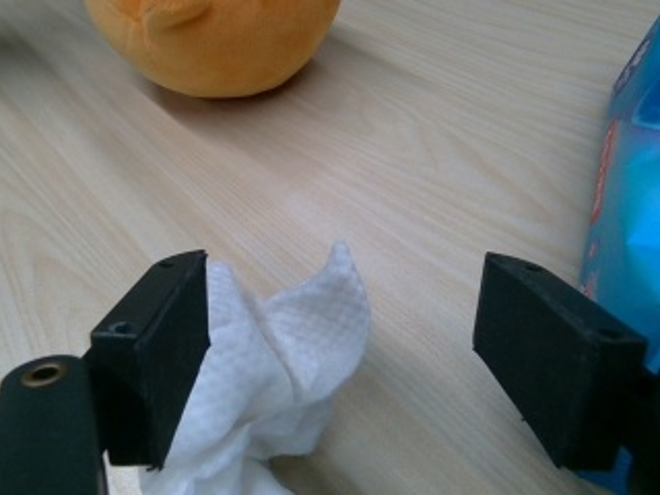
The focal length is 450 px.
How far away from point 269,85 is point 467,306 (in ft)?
0.506

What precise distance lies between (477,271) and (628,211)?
59 mm

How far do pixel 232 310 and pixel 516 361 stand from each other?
0.073 metres

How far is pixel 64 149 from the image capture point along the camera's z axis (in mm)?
236

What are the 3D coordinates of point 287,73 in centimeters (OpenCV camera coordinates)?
(-2.3, -9.3, 23.8)

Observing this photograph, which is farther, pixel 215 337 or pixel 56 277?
pixel 56 277

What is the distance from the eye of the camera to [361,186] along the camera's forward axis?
209 mm

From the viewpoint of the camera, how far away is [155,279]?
3.24 inches

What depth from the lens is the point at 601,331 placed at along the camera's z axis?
7.1cm

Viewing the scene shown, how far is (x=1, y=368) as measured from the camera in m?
0.156

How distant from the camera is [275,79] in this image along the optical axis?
23.6 cm

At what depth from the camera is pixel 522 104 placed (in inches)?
9.55

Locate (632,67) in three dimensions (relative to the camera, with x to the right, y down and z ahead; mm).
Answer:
(129, -78, 201)

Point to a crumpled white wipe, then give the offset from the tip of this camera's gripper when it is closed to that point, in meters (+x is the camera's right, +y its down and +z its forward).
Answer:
(275,380), offset (-0.015, 0.028, 0.003)

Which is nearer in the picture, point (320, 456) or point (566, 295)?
point (566, 295)

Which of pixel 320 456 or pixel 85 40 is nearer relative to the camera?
pixel 320 456

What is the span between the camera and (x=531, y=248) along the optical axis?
183 millimetres

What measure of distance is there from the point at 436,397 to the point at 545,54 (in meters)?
0.225
